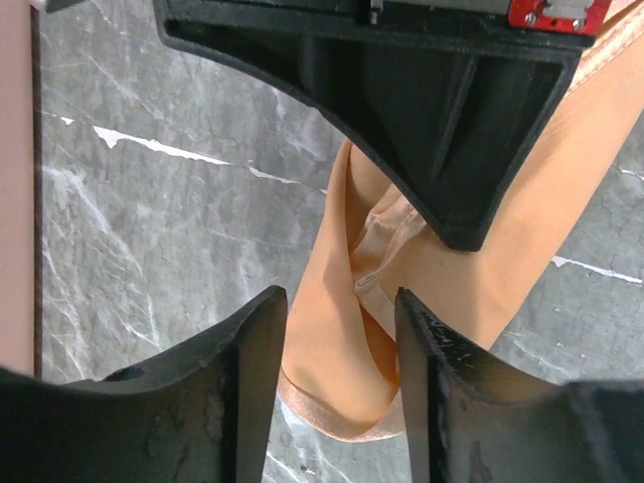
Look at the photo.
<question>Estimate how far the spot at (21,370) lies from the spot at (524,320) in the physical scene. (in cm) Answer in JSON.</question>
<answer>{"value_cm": 30.5}</answer>
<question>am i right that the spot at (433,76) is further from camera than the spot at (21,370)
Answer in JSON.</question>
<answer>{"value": false}</answer>
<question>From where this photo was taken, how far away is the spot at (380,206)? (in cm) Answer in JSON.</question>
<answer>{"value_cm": 17.5}</answer>
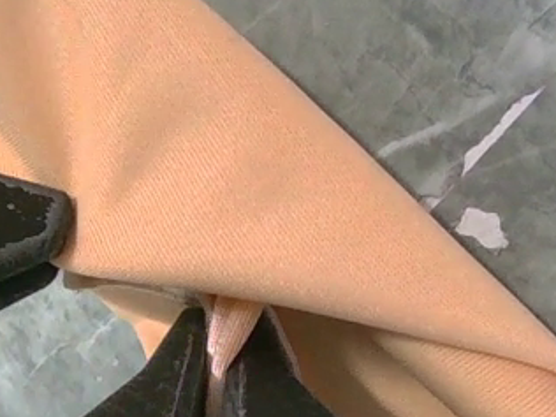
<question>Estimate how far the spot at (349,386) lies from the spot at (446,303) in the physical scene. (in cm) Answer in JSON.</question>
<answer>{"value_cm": 3.5}</answer>
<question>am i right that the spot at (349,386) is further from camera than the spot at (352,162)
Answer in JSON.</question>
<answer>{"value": true}</answer>
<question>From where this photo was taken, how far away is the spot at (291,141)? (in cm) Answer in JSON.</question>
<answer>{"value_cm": 11.4}</answer>
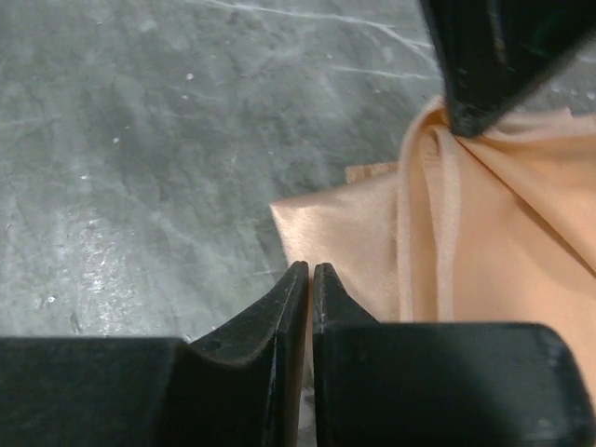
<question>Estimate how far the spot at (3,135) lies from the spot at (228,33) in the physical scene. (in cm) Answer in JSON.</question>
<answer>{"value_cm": 10.9}</answer>
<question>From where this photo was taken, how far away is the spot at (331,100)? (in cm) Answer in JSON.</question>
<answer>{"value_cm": 19.4}</answer>
